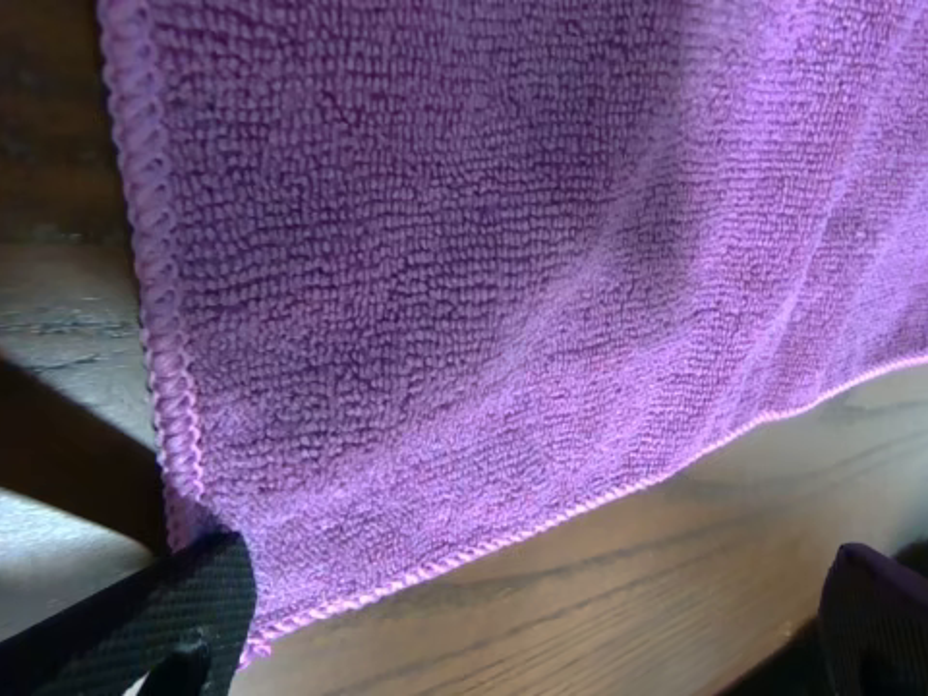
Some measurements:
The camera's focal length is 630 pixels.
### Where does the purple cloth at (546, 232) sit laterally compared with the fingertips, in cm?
right 0.3 cm

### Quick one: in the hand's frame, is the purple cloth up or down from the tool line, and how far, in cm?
up 4.6 cm

